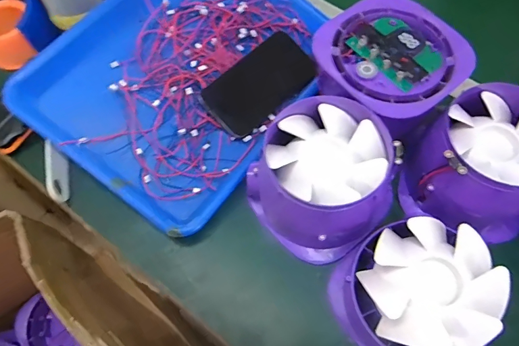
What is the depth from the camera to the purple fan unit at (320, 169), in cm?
37.9
